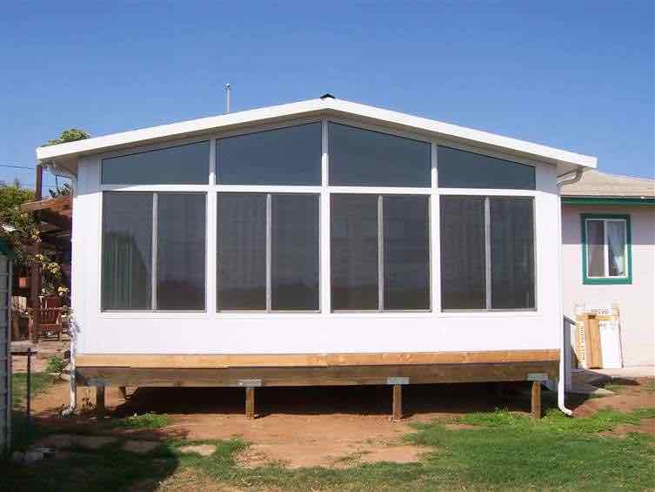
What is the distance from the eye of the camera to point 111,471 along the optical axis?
563 centimetres

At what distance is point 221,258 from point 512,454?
12.8 feet

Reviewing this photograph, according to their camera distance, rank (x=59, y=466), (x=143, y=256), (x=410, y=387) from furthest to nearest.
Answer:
(x=410, y=387), (x=143, y=256), (x=59, y=466)

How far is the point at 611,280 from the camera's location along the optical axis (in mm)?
11617

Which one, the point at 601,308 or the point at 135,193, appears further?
the point at 601,308

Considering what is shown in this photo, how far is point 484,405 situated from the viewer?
895 centimetres

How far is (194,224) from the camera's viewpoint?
25.8 feet

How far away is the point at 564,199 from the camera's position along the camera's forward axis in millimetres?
11180

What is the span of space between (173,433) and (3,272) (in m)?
2.53

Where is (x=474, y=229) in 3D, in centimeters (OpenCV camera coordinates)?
(185, -21, 826)

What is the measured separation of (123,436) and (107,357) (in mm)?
1156

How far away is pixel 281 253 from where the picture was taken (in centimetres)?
795

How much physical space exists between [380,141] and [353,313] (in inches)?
85.0

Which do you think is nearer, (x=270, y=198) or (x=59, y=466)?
(x=59, y=466)

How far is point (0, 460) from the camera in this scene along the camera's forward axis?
568 cm

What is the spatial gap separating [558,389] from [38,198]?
11.7m

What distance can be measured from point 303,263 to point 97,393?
9.53 feet

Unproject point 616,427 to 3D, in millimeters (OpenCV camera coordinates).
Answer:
(3363, 2117, 7641)

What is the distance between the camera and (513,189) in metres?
8.34

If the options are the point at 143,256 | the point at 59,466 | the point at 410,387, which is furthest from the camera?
the point at 410,387

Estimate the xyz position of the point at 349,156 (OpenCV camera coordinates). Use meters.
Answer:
(0.27, -1.10, 8.09)

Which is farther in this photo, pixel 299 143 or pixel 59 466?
pixel 299 143

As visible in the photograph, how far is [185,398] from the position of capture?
9.16m
